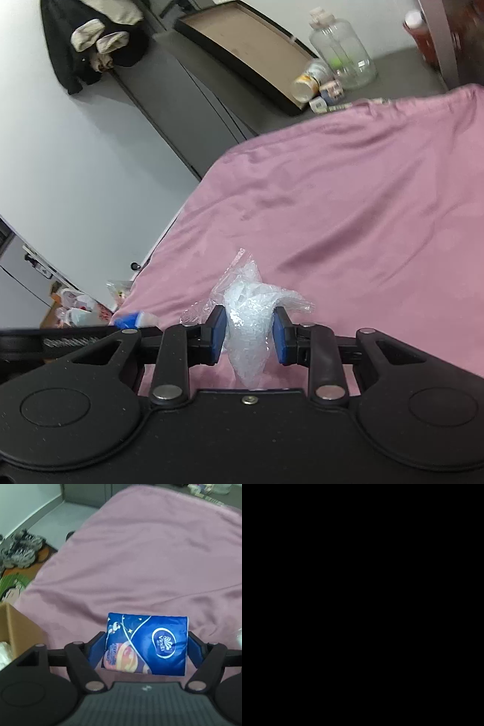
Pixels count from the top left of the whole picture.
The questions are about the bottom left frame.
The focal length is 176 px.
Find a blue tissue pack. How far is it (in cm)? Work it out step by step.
Position in the image: (148, 646)
Edge pixels: (105, 641), (187, 646)
Size in pixels = sqrt((187 - 105)^2 + (646 - 641)^2) = 82 px
Actual size ≈ 6.1 cm
Distance from the camera = focal length * actual size / size in pixels = 176 * 6.1 / 82 = 13.1 cm
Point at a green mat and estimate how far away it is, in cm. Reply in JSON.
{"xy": [7, 589], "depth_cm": 74.5}
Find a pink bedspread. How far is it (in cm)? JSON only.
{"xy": [171, 559], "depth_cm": 30.3}
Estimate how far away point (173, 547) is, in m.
0.32
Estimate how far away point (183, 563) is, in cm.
30.1
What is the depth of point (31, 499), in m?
0.94
